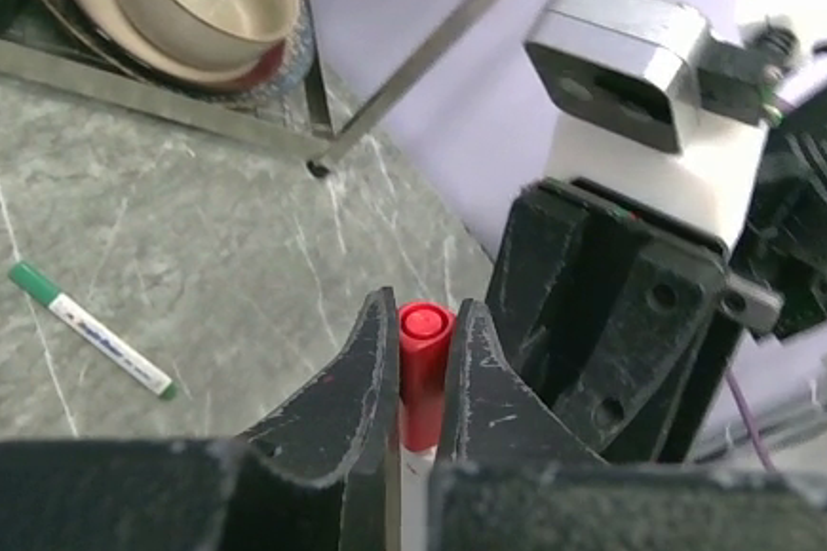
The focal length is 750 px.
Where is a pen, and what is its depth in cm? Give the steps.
Position in the image: (42, 289)
Endpoints: (12, 266), (172, 395)
Size in the image = √((172 - 12)² + (395 - 266)²) = 206 px
Real size ≈ 12.3 cm
Distance = focal length × real size / size in the image = 750 × 12.3 / 206 = 44.8 cm
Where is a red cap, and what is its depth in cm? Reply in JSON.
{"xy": [426, 325], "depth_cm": 12.4}
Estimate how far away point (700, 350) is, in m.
0.211
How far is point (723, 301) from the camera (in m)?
0.198
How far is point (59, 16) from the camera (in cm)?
52.7
